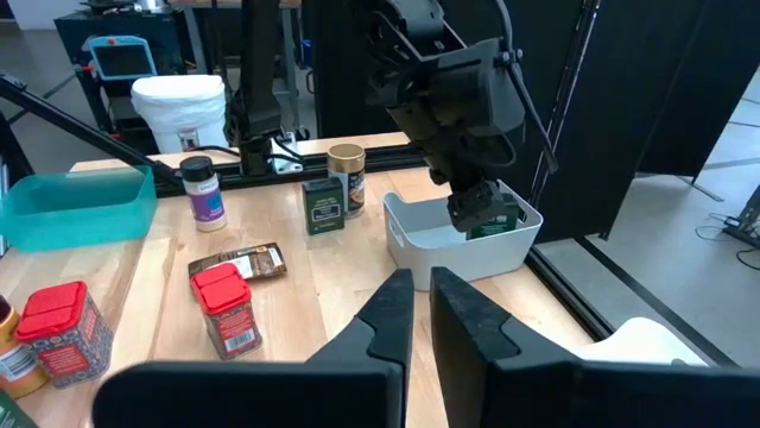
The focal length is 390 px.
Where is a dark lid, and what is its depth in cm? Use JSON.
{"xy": [196, 167], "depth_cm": 54.6}
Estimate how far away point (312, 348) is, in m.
0.430
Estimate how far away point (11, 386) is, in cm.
36.3
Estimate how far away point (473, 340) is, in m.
0.067
